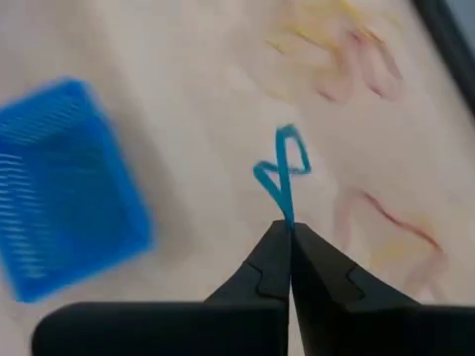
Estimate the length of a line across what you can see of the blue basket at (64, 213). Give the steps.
True size ≈ 15.0 cm
Opposite edges: (15, 103), (90, 274)
Size in pixels = √((90 − 15)² + (274 − 103)²) = 187 px
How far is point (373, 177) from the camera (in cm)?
31.5
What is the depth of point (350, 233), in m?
0.31
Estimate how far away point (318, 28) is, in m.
0.33
